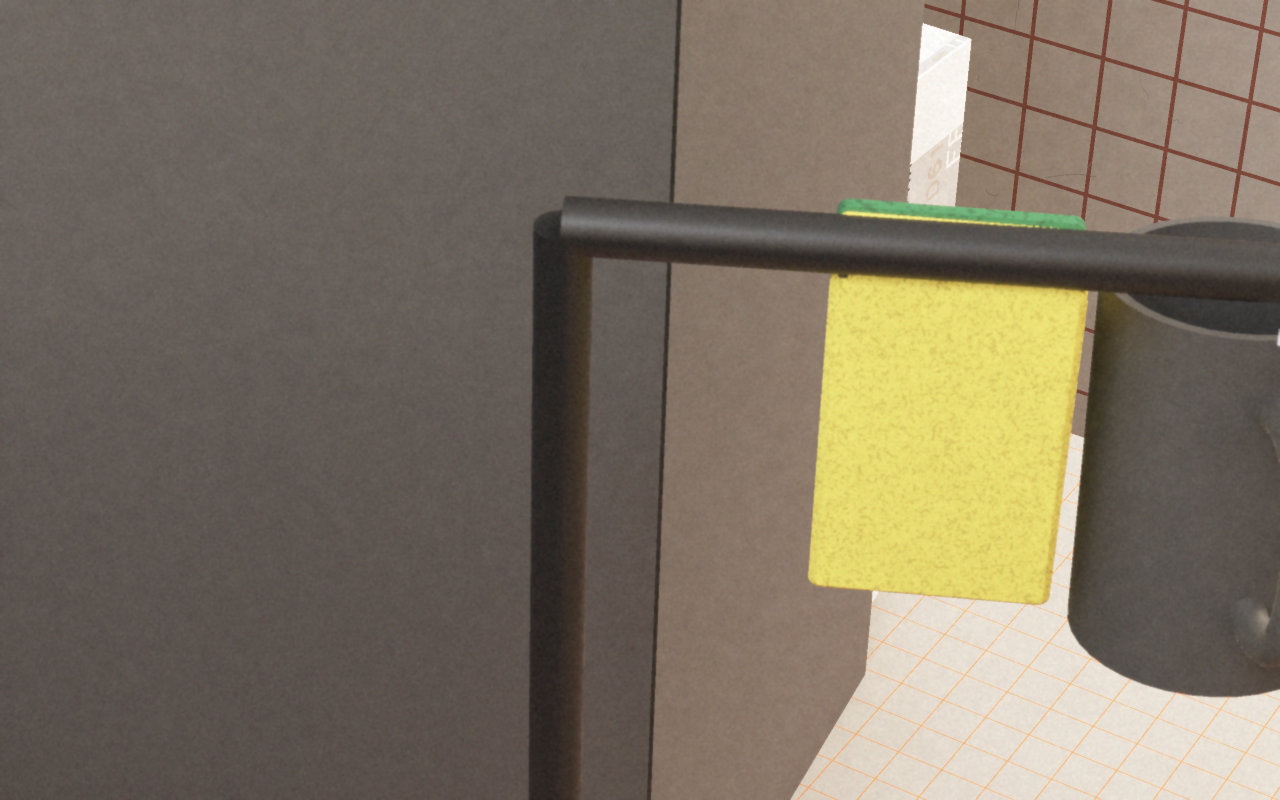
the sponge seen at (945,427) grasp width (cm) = 6.4
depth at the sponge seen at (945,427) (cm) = 77.7
